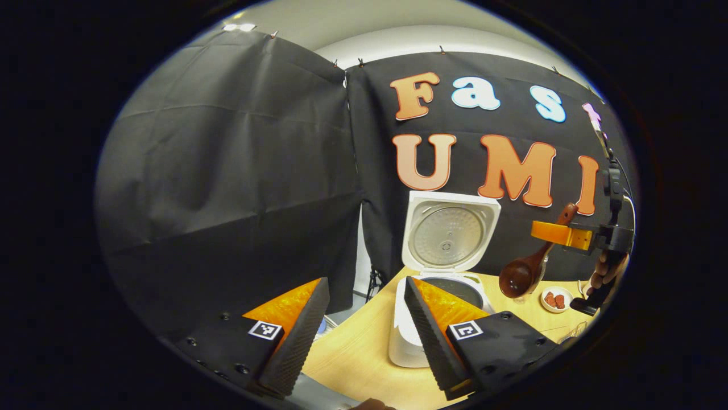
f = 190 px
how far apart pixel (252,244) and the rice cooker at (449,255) 0.624 m
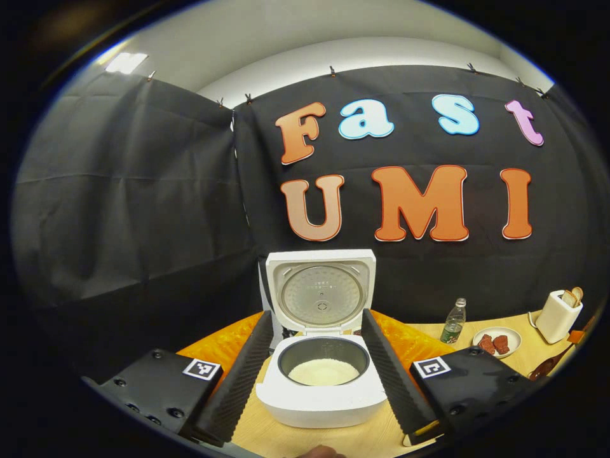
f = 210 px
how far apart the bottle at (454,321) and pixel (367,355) 0.289 m
